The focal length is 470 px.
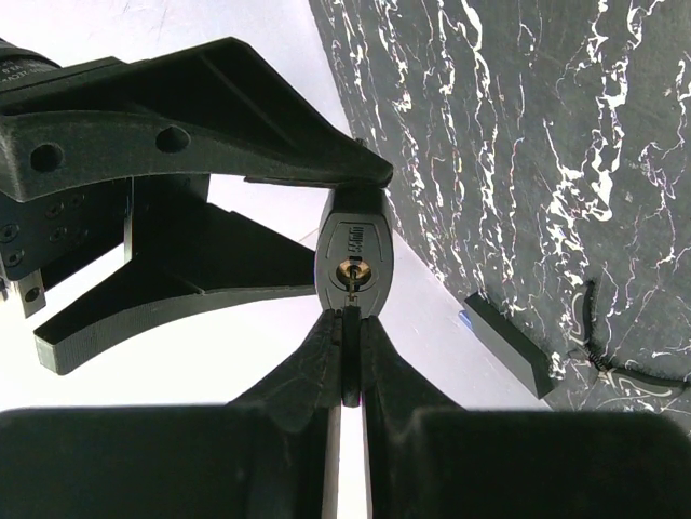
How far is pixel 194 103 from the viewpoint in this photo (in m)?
0.154

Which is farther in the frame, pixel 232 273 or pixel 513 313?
pixel 513 313

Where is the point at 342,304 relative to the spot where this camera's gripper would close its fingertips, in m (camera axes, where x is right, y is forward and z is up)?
(-0.003, 0.033, 0.002)

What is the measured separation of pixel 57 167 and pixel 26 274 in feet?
0.154

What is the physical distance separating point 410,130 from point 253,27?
11.50 inches

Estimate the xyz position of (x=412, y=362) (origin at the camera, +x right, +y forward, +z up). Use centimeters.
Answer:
(12.4, 84.6, -18.8)

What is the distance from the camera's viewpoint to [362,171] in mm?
168

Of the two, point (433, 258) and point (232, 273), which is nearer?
point (232, 273)

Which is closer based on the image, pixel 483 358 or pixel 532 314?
pixel 532 314

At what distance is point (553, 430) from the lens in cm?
3.2

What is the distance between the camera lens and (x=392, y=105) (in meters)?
0.613

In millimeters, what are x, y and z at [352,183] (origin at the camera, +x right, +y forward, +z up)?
(3, 169, 27)

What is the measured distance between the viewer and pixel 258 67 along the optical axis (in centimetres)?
17.2

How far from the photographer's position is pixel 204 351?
951 millimetres

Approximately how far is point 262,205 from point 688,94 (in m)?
0.778

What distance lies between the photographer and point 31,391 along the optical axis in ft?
3.039

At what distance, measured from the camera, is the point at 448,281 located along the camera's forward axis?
0.855 m

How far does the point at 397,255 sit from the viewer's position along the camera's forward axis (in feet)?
3.199

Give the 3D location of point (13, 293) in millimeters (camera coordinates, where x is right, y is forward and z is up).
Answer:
(-111, 158, -11)

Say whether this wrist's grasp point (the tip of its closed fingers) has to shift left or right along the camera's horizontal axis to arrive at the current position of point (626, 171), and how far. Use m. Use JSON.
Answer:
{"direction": "right", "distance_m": 0.186}

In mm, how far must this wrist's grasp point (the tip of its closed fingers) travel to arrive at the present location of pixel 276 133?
69

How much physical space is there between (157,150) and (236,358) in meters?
0.848

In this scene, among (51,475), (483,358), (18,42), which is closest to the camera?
(51,475)

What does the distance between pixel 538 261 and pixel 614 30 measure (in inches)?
10.89

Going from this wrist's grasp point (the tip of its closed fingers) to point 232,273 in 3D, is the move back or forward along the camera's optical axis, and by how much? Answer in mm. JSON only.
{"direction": "forward", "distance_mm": 49}

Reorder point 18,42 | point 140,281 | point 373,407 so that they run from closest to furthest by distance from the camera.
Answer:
point 373,407
point 140,281
point 18,42

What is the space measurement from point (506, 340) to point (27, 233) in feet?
2.064
